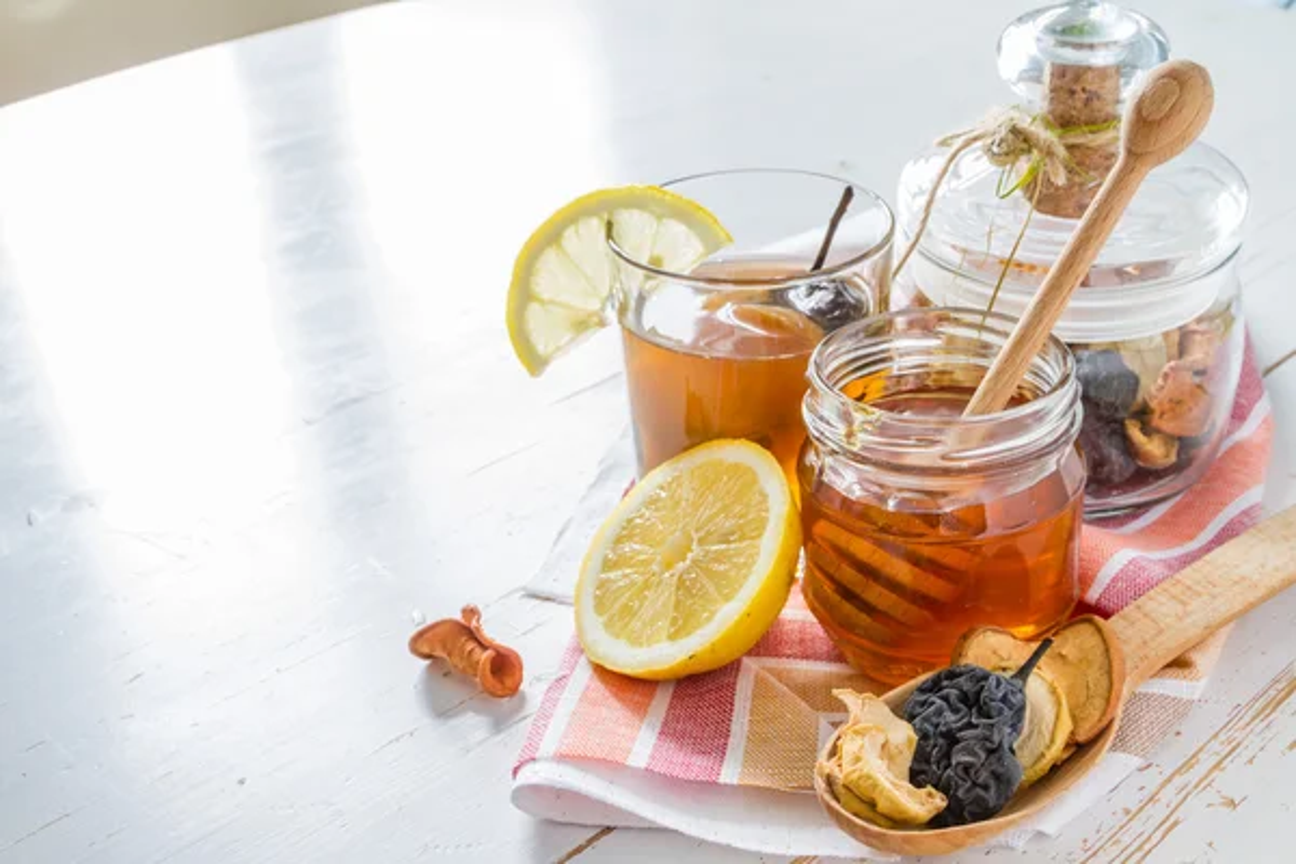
- Of pixel column 331, row 314 and the glass of tea, which sits deeper in the scene?
= pixel column 331, row 314
- What's the camera's distance to the glass jar of honey near column 936, row 491? Report lengths in cm. No need to be exact. Just the number.
= 59
- What's the range from the camera to the wooden spoon near column 1141, row 152? Report lengths in cm. No need to be exact. Just the number.
= 57
- What's the distance to pixel column 204, row 722 from the camera position? Report lengths in cm. No need to be exact. Just the number.
= 61
